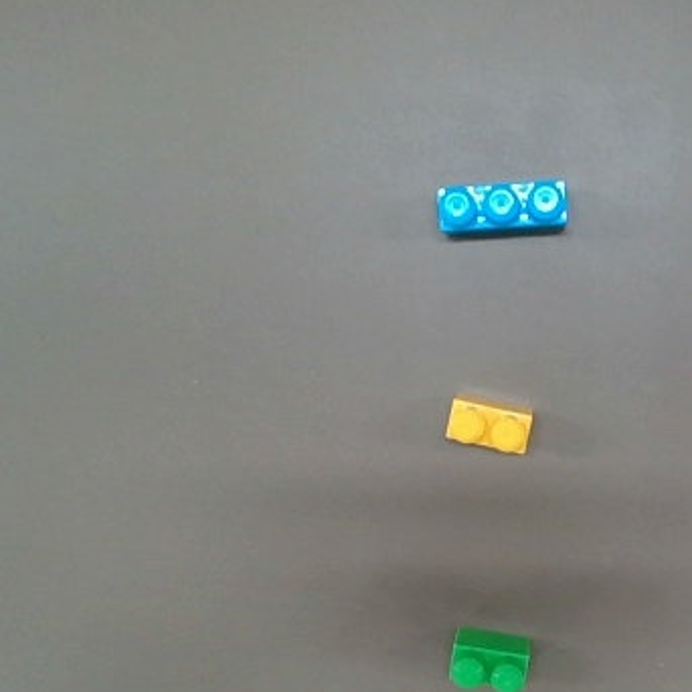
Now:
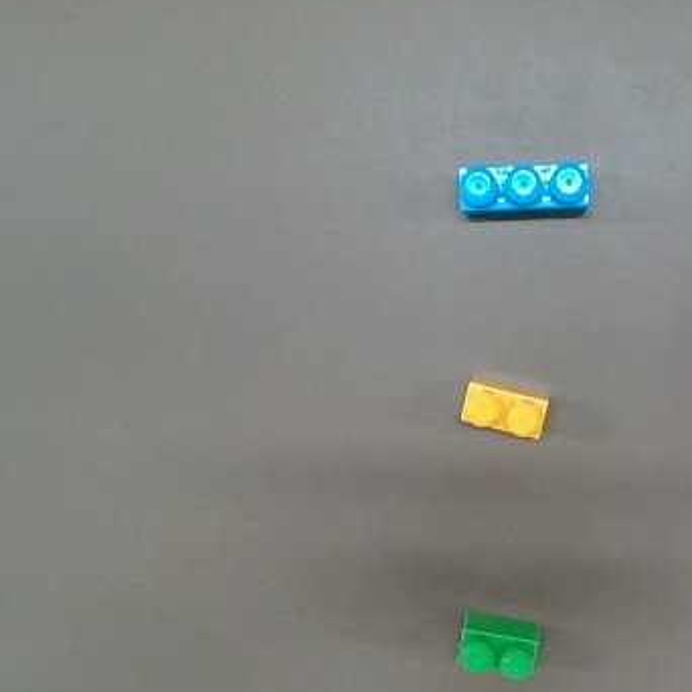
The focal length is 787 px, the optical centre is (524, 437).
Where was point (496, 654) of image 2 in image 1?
[487, 669]
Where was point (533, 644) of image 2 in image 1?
[524, 659]
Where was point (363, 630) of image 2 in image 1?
[355, 648]
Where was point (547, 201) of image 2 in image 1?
[525, 219]
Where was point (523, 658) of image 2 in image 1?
[514, 673]
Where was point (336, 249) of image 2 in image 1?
[320, 272]
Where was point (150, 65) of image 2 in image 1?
[134, 97]
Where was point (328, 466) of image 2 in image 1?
[317, 485]
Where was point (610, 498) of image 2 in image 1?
[597, 511]
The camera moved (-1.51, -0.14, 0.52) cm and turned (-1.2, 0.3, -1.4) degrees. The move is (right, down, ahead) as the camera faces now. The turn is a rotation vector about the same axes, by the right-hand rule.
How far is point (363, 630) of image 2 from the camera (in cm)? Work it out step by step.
In image 1: (355, 648)
Lens distortion: small
Without the rotation = (355, 648) rotated by (1.2, -0.3, 1.4) degrees = (347, 626)
Disparity in x = 347 - 363 = -16 px
Pixels from centre = 347 - 524 = -177 px
Depth = (focal length × move right - pixels from centre × move ahead) / disparity = (787 × (-1.51) - (-177) × 0.52) / (-16) = (-1188.37 - (-92.04)) / (-16) = -1096.33 / (-16) = 68.5 cm
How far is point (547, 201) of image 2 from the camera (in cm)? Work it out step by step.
In image 1: (525, 219)
Lens distortion: small
Without the rotation = (525, 219) rotated by (1.2, -0.3, 1.4) degrees = (526, 201)
Disparity in x = 526 - 547 = -21 px
Pixels from centre = 526 - 524 = 2 px
Depth = (focal length × move right - pixels from centre × move ahead) / disparity = (787 × (-1.51) - 2 × 0.52) / (-21) = (-1188.37 - 1.04) / (-21) = -1189.41 / (-21) = 56.6 cm
